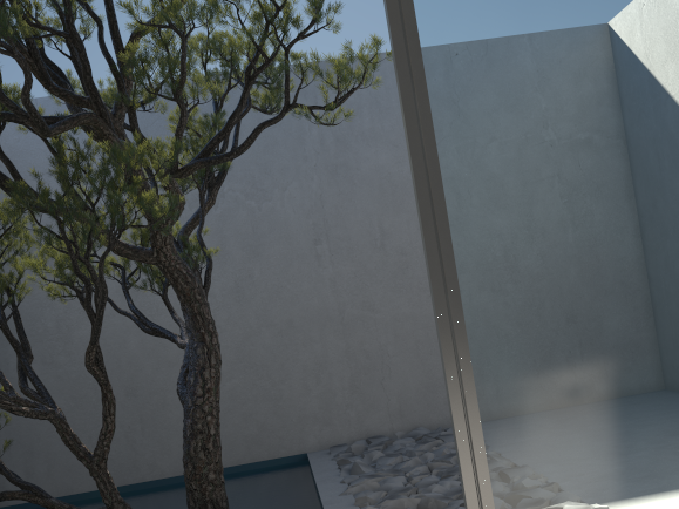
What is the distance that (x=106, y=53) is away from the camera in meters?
4.00

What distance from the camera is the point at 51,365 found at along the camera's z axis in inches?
287

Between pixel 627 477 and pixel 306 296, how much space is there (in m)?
5.89

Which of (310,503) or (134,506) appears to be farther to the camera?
(134,506)

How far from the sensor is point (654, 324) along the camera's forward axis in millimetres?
1604

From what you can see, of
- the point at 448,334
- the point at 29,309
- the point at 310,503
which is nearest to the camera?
the point at 448,334

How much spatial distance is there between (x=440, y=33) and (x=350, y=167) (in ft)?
19.4

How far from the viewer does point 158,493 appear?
273 inches

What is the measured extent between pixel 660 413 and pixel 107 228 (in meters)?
2.78

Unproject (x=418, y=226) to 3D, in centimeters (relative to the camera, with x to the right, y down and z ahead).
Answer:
(57, -20, 752)

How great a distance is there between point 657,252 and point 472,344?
33cm

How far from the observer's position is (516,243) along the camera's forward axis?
5.24 ft

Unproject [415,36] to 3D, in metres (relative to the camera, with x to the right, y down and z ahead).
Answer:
(0.12, -0.33, 1.60)

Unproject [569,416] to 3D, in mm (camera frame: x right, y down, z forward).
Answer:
(358, 252, 1586)

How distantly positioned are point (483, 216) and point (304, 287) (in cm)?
587

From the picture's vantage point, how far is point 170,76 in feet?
12.2

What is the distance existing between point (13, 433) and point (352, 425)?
234 centimetres

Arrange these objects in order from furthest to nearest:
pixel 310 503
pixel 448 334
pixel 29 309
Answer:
pixel 29 309 → pixel 310 503 → pixel 448 334

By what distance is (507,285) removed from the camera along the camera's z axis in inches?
62.7

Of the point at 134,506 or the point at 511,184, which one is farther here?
the point at 134,506

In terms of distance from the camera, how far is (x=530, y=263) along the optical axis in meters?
1.60

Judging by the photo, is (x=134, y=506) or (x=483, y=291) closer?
(x=483, y=291)

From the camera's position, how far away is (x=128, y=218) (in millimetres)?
3718
